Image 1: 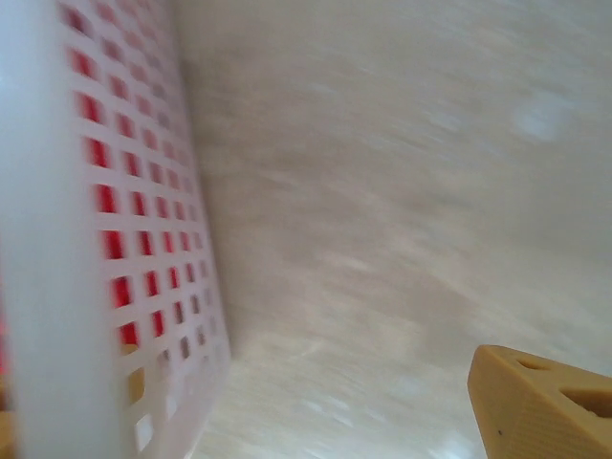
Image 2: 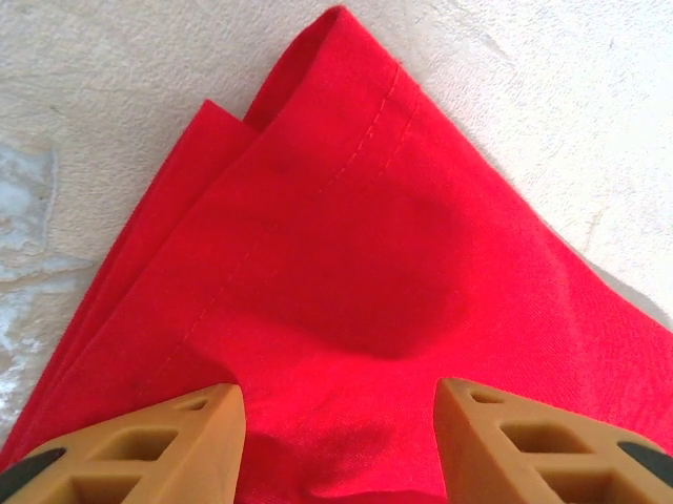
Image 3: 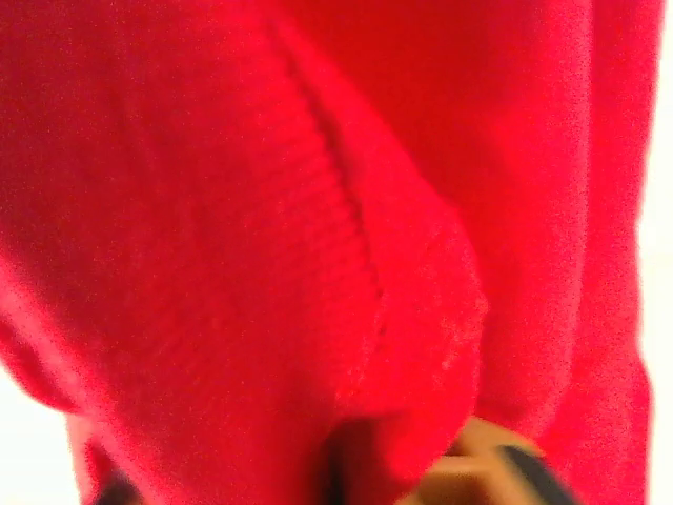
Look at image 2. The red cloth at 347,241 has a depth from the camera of 94 mm.
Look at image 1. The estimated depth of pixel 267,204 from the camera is 154 mm.
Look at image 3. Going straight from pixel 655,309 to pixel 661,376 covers 42 mm.
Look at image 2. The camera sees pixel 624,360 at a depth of 150 mm.
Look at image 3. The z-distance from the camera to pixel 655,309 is 268 mm.
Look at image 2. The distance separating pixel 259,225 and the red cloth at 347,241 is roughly 21 mm.
